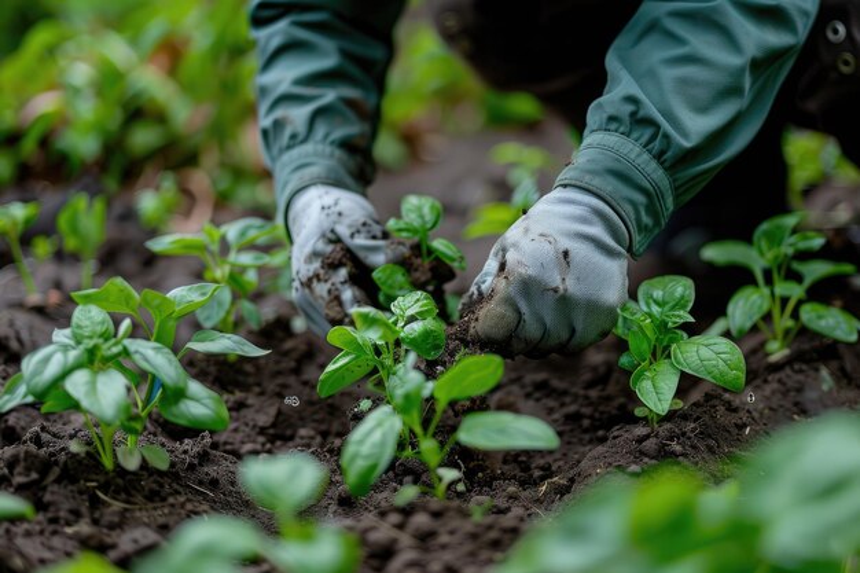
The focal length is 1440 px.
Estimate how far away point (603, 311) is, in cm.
106.5
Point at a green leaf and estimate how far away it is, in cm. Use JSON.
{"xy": [506, 432], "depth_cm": 89.1}
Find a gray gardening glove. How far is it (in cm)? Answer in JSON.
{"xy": [552, 278], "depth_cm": 104.7}
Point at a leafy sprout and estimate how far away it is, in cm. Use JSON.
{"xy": [416, 399], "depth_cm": 91.8}
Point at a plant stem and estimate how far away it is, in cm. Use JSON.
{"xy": [22, 265], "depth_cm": 144.9}
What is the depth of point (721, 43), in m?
1.118
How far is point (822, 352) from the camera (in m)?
1.263
